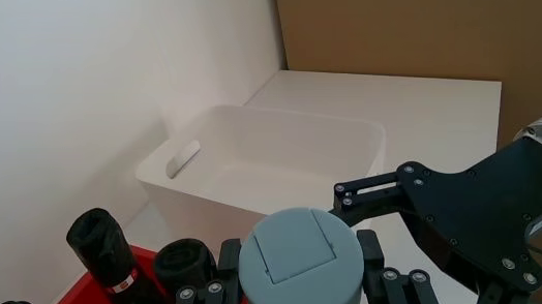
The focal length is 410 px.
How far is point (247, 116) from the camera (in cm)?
63.8
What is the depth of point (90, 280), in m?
0.452
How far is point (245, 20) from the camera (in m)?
0.857
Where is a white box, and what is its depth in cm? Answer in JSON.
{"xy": [264, 161], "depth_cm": 66.9}
